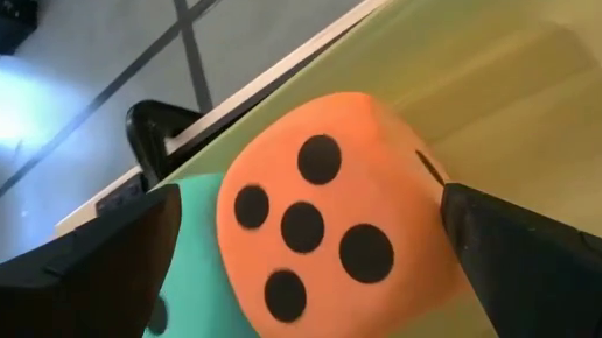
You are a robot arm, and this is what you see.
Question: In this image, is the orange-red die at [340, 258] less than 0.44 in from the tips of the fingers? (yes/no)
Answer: no

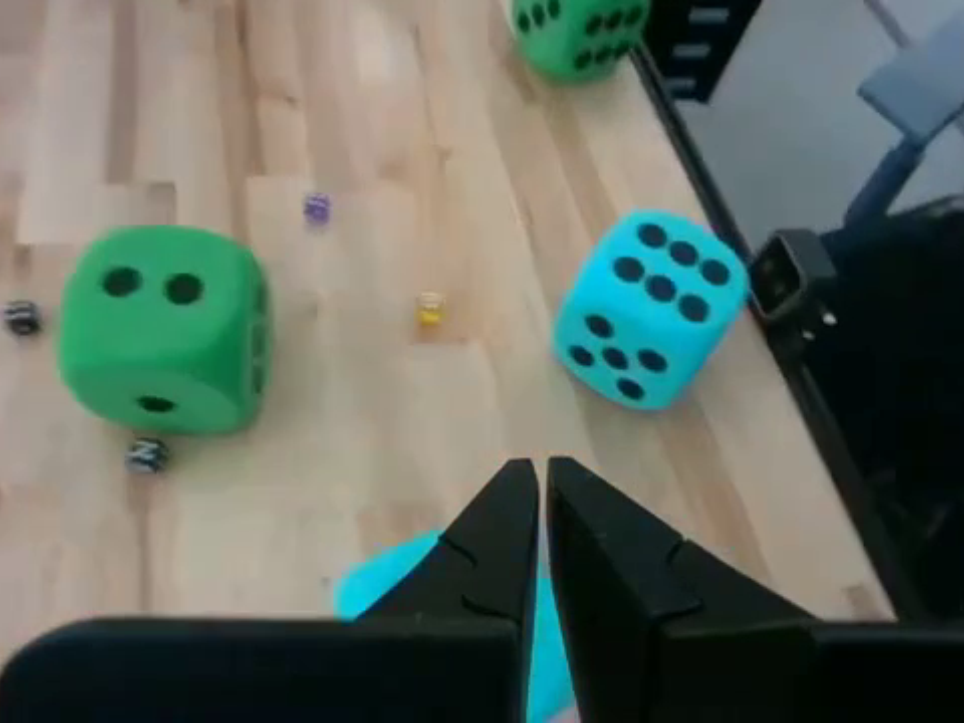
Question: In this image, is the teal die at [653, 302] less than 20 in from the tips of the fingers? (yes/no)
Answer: yes

